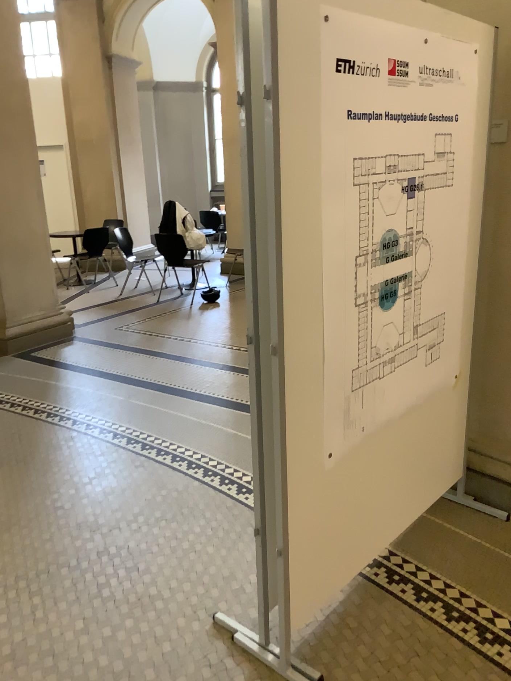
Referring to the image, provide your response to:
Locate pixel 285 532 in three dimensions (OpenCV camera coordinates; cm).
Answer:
(8, 54, 163)

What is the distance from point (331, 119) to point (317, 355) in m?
0.62

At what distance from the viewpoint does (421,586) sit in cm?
211

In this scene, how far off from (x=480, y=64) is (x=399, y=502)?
162 cm

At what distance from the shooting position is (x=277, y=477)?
1579mm

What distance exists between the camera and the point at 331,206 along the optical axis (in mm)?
1528

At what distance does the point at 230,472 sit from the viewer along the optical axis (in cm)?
296

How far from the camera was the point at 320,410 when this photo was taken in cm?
166

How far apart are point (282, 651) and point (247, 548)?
624 mm

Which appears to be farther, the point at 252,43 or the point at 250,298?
the point at 250,298

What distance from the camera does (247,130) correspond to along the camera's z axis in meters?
1.41

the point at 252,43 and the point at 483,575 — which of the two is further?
the point at 483,575

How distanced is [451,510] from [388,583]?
1.96 feet

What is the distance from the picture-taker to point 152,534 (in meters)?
2.48

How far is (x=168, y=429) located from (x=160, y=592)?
1.40 m

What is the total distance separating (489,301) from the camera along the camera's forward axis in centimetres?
245

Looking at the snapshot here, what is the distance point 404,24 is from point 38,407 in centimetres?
325

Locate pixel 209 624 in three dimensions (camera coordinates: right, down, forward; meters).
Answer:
(-0.16, 0.97, 1.98)

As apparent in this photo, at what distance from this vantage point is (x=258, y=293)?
156 cm

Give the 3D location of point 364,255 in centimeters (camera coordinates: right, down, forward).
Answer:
(32, -25, 169)

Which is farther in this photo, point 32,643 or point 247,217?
point 32,643

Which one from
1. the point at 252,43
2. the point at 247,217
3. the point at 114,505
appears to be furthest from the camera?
the point at 114,505

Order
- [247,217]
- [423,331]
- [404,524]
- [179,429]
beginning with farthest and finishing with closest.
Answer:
[179,429], [404,524], [423,331], [247,217]
